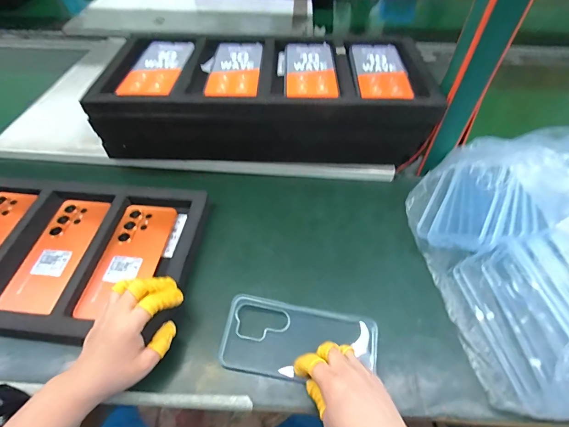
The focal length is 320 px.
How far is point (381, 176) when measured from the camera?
53.2cm

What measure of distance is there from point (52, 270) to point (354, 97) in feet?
1.509

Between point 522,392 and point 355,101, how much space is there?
1.231 feet

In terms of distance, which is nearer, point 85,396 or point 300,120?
point 85,396

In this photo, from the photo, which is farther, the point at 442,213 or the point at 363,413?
the point at 442,213

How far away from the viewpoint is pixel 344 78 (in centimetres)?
47.7

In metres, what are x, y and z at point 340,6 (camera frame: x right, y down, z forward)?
(0.208, -0.764, 1.196)

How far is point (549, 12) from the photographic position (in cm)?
185.9

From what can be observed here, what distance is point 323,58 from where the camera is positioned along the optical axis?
52.1cm

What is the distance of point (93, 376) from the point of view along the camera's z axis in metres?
0.303

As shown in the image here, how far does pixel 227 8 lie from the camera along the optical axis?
1.011 meters

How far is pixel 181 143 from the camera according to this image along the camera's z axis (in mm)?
508

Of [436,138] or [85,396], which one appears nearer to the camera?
[85,396]

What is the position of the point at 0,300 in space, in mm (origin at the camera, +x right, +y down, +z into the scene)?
(-339, 104, 387)

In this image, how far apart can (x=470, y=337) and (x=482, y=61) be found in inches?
13.10

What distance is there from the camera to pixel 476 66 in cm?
40.3

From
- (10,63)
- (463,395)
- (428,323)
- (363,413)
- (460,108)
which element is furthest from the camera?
(10,63)

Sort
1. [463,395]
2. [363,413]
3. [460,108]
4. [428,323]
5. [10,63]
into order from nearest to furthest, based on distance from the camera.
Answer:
[363,413], [463,395], [428,323], [460,108], [10,63]

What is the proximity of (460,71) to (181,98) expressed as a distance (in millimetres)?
361

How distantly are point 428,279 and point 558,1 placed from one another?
2.370 m

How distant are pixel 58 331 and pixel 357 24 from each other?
1323mm

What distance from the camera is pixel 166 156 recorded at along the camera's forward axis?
545 millimetres

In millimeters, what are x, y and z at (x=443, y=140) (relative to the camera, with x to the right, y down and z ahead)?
(240, -111, 490)
